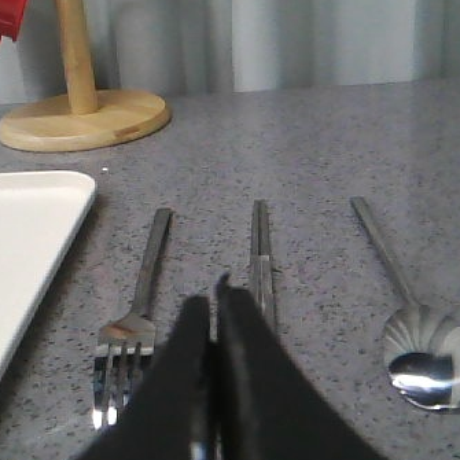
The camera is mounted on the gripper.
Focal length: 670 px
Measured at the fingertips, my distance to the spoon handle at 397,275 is 23 cm.
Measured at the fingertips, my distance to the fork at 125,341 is 16 cm.
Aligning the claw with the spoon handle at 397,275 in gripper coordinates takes 9 cm to the right and 10 cm down.
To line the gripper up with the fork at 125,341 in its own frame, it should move 4 cm to the left and 9 cm down.
